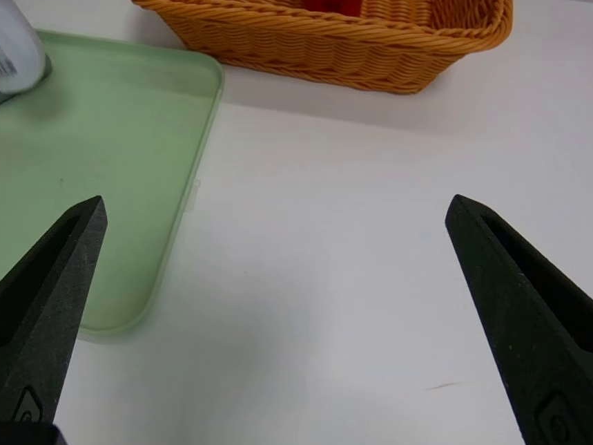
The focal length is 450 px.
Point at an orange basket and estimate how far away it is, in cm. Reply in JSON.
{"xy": [307, 48], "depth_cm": 36.4}
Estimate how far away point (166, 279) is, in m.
0.33
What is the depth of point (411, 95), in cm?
40.2
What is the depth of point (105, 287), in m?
0.32
